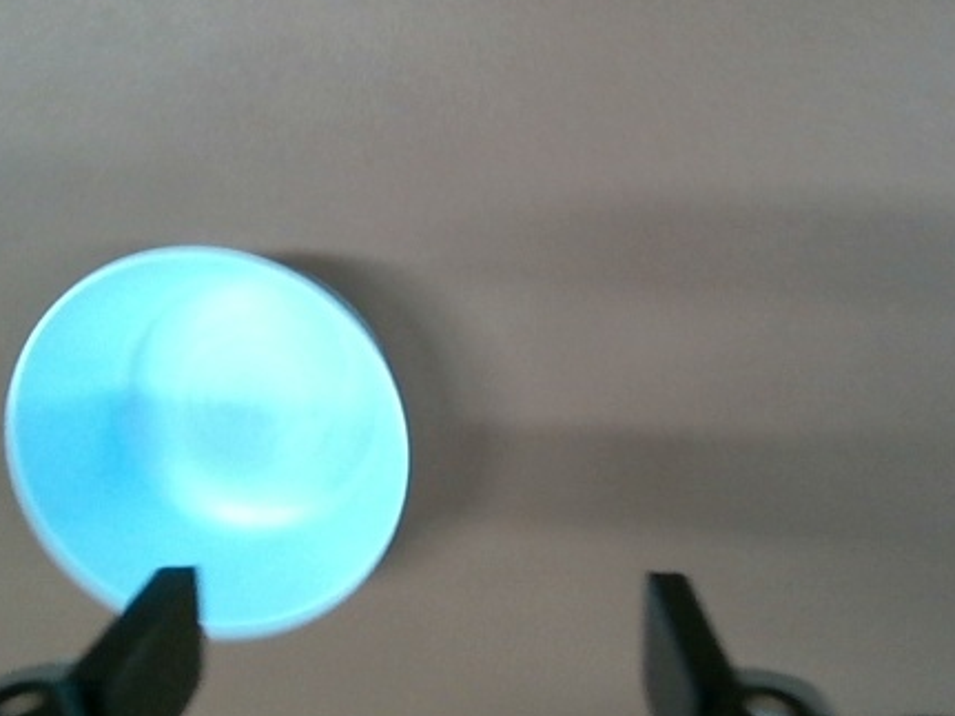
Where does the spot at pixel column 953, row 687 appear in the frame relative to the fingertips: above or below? In the frame, the spot at pixel column 953, row 687 is below the fingertips.
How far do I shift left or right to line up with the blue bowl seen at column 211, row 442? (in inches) I'd say 3.3 in left.
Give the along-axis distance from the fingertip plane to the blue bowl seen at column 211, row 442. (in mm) 134 mm in the pointing direction.
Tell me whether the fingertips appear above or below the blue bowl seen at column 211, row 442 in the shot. The fingertips appear below the blue bowl seen at column 211, row 442 in the shot.
